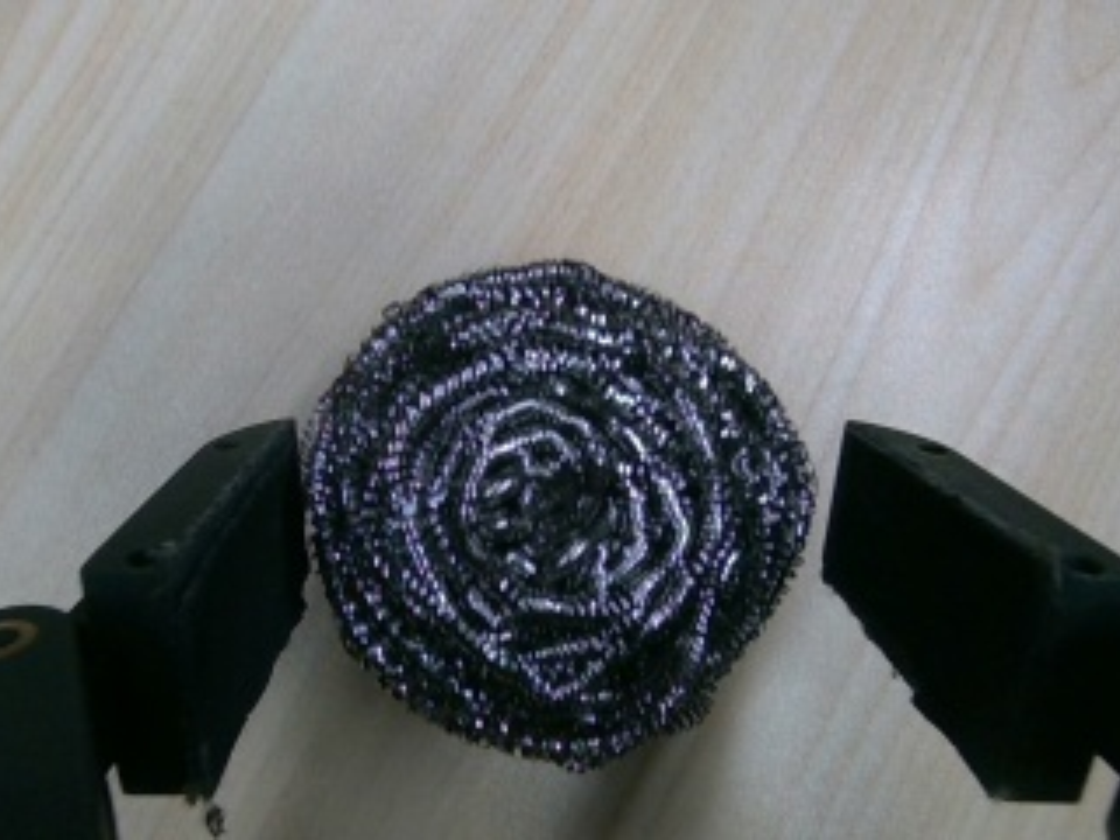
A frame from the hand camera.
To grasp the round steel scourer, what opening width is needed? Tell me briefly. I'd put it at 2.1 in.
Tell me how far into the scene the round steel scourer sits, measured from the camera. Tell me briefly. Estimated at 3.2 in.
